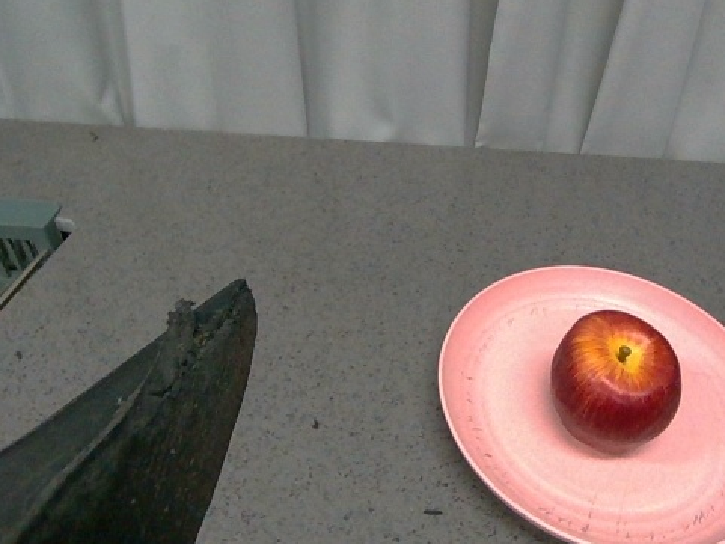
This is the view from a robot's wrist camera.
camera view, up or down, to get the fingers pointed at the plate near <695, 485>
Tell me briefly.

Down, in the camera frame.

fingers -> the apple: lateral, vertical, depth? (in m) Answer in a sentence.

Move 0.089 m to the right, 0.196 m down and 0.172 m forward.

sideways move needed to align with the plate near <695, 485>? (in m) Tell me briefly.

For the plate near <695, 485>: 0.143 m to the right.

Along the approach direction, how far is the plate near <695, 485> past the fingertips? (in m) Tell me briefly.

Something like 0.147 m.

